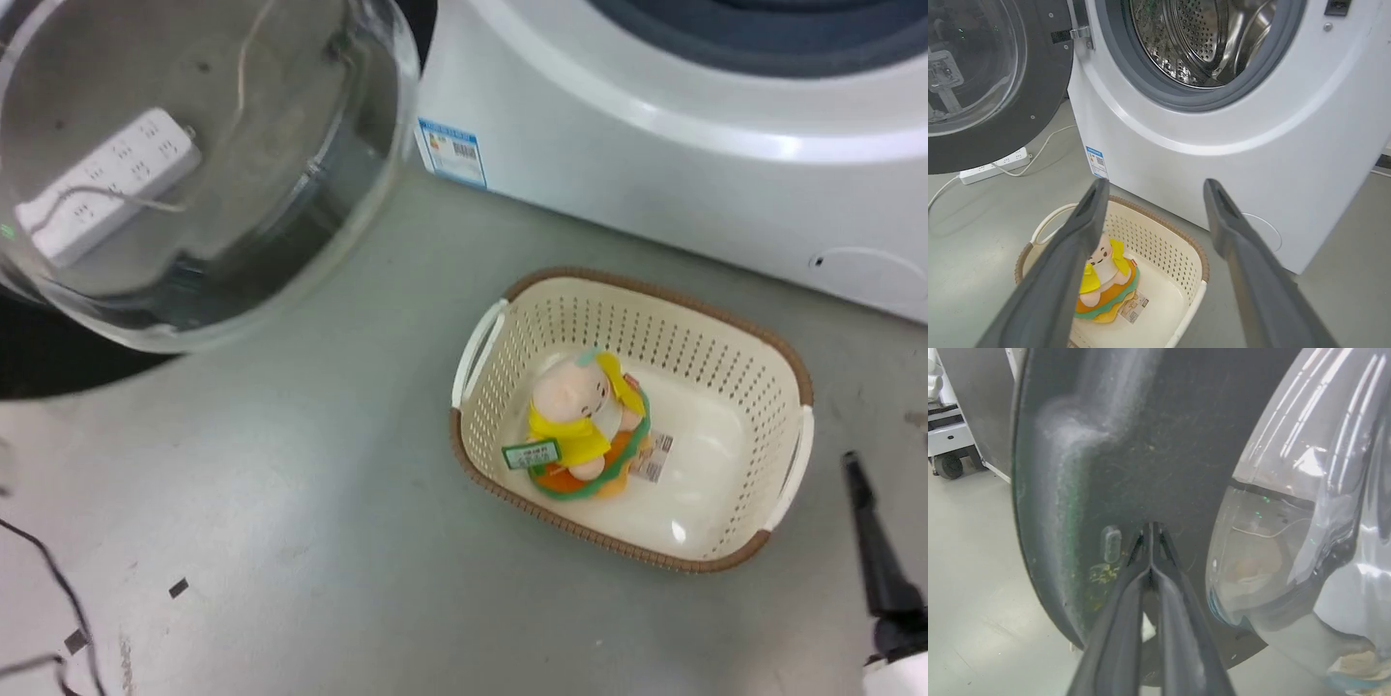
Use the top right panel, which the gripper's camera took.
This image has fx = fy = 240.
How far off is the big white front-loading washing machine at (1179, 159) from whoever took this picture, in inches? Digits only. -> 19.2
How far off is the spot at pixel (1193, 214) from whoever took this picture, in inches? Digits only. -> 22.2
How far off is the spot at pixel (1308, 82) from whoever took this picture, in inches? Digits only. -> 12.0
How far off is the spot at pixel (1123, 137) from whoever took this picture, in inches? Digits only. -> 21.8
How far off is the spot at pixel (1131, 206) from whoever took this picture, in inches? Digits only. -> 19.0
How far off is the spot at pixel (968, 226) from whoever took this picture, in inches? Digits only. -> 26.2
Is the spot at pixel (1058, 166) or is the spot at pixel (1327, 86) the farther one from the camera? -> spot at pixel (1058, 166)
